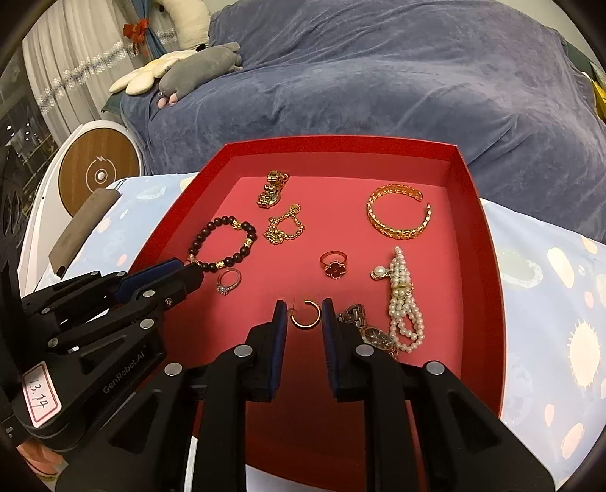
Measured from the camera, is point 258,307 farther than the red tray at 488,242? Yes.
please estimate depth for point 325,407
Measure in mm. 111 mm.
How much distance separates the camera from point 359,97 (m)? 0.501 m.
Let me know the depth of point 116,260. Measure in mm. 226 mm.
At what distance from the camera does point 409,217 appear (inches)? 7.2 in.
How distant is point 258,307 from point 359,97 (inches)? 22.6 in.
